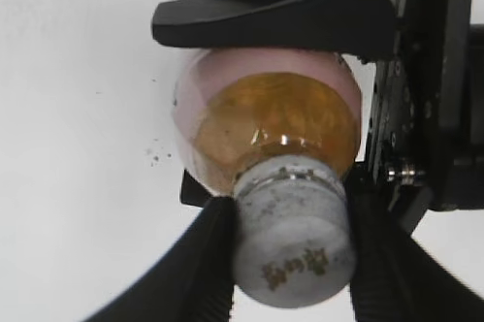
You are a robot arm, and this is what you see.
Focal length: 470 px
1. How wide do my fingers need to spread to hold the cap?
1.0in.
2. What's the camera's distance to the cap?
3.9in.
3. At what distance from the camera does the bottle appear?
4.9in.
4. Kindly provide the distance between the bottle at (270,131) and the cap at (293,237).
1.4in.
